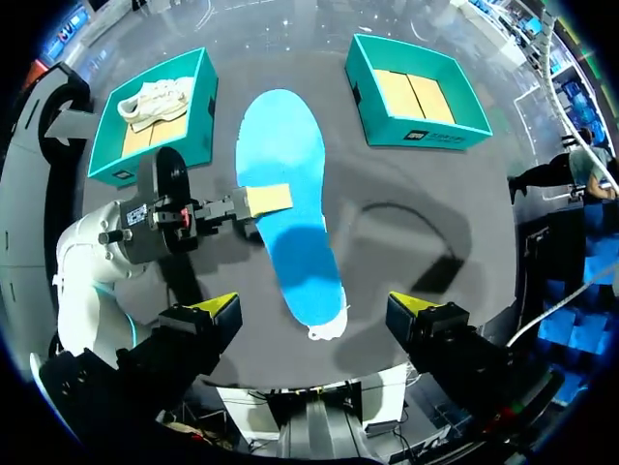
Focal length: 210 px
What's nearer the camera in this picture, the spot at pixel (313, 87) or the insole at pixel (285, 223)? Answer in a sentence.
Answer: When the spot at pixel (313, 87) and the insole at pixel (285, 223) are compared by distance to the camera, the closer is the insole at pixel (285, 223).
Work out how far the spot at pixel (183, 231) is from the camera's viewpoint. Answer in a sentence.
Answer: The camera sees the spot at pixel (183, 231) at a depth of 15.2 cm.
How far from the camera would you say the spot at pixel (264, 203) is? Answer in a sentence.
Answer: The camera sees the spot at pixel (264, 203) at a depth of 16.8 cm.
